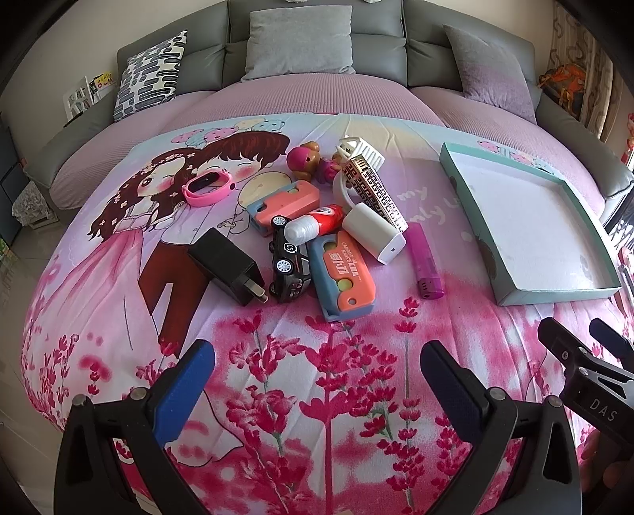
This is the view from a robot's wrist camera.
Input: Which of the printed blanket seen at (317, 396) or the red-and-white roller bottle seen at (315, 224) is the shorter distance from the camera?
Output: The printed blanket.
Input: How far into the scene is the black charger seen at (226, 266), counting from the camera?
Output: About 16.1 centimetres.
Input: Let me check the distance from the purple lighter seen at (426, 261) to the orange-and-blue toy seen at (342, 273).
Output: About 7.7 centimetres.
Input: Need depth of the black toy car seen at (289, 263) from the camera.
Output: About 16.8 centimetres.
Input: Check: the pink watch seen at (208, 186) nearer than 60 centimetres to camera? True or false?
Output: True.
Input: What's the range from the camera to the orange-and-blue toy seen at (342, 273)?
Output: About 17.4 centimetres.
